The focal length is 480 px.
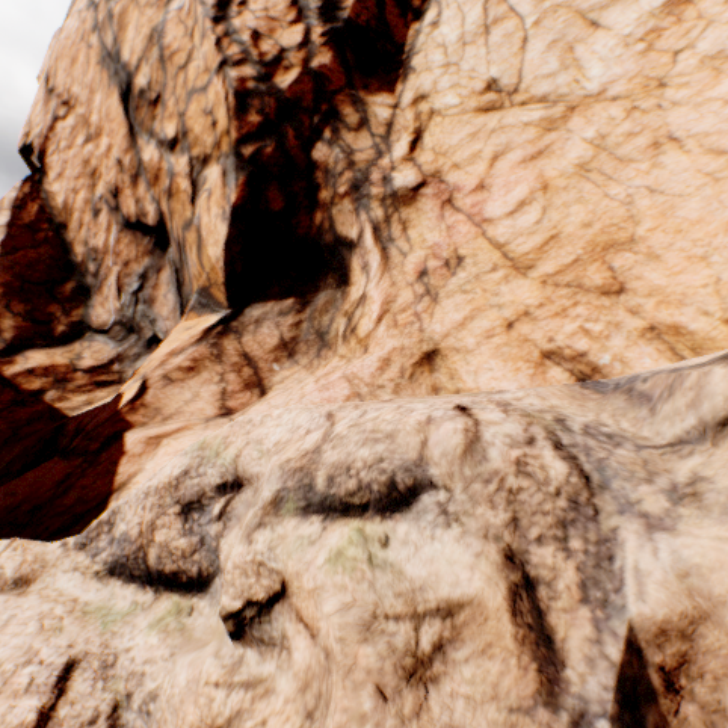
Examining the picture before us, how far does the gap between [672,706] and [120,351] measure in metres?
16.8

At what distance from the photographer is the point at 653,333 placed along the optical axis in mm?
7089

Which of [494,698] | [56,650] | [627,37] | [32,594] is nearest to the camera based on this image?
[494,698]

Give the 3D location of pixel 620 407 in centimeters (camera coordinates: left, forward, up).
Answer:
(-165, 304, -29)

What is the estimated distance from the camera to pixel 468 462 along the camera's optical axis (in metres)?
2.77

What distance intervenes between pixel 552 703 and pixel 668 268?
750 centimetres

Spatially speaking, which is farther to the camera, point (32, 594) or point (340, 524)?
point (32, 594)

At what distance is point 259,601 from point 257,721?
757 mm

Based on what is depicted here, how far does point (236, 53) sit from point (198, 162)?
2620 millimetres

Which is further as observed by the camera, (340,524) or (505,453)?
(340,524)

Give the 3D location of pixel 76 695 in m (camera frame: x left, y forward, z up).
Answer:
(2.52, 4.09, -2.92)

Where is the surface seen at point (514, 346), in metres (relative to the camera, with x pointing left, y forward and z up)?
(-2.45, 7.80, 0.25)

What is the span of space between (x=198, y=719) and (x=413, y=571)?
2.18 meters

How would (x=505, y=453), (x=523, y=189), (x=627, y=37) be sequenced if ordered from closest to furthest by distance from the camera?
(x=505, y=453) → (x=523, y=189) → (x=627, y=37)

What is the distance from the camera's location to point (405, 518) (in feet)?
9.15

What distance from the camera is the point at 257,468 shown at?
463 cm

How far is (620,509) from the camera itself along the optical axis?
2344mm

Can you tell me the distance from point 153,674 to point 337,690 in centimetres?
274

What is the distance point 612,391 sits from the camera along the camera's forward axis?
325cm

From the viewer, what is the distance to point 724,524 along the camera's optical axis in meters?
2.03

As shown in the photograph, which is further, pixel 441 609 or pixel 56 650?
pixel 56 650

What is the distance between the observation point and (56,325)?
16.1 m

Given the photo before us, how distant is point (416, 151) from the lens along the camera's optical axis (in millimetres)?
11527
